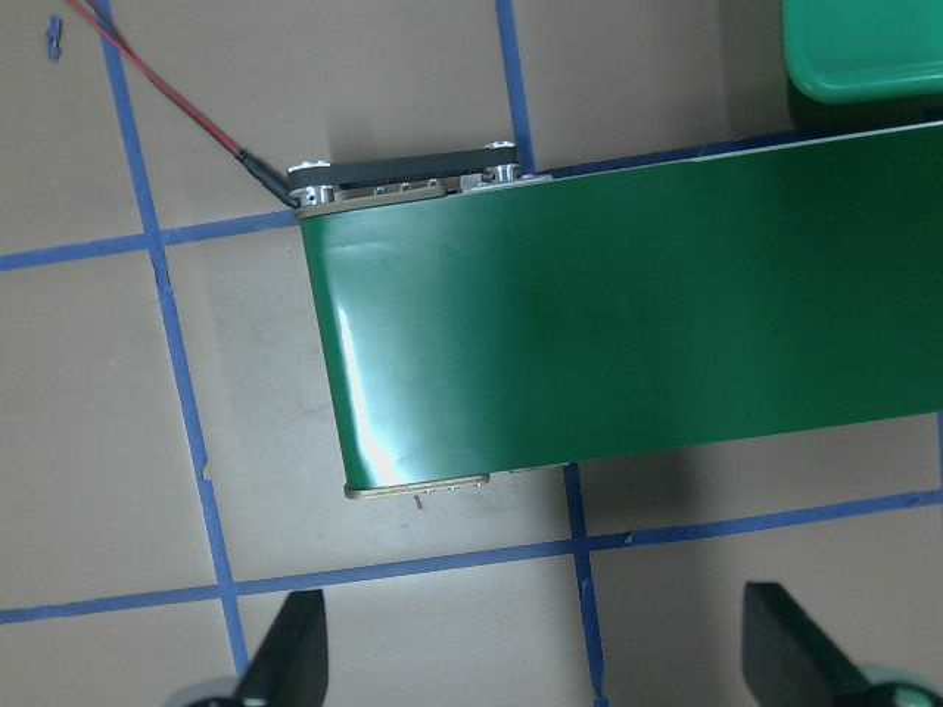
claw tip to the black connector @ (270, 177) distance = 0.337m
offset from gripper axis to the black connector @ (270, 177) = 0.140m left; 0.137m up
